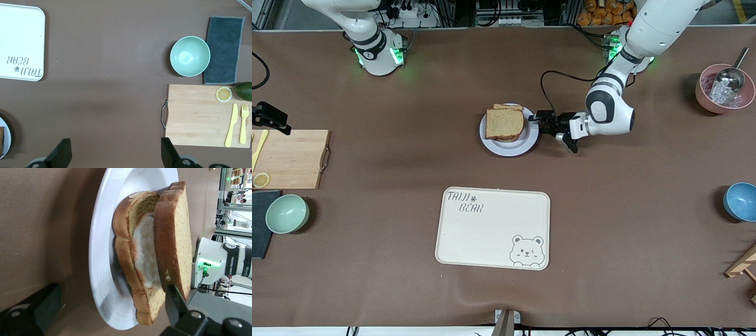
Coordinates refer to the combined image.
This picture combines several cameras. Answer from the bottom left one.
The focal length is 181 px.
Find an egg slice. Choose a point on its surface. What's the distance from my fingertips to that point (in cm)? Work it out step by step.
Where the fingertips would meet: pixel (112, 294), depth ≈ 16.4 cm
Egg slice: pixel (142, 252), depth ≈ 18.8 cm
Forward = object depth - fingertip depth = 18.8 - 16.4 = 2.4 cm
Right of the fingertips ≈ 2.9 cm
Down from the fingertips ≈ -3.5 cm
Straight-line distance = √(forward² + right² + down²) = √(2.4² + 2.9² + (-3.5)²) = 5.1 cm
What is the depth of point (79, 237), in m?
0.159
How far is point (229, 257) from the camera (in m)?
0.658
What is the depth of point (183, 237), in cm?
19.0
